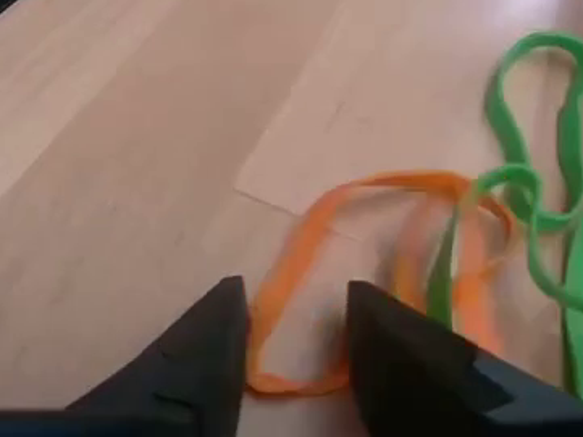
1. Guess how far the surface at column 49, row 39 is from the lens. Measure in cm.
13.9 centimetres
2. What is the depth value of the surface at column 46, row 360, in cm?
9.6 centimetres
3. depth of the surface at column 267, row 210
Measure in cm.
11.9 centimetres
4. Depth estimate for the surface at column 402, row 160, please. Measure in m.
0.132 metres
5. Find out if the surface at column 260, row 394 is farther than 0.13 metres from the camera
No
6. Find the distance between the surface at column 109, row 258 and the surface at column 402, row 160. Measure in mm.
73 millimetres
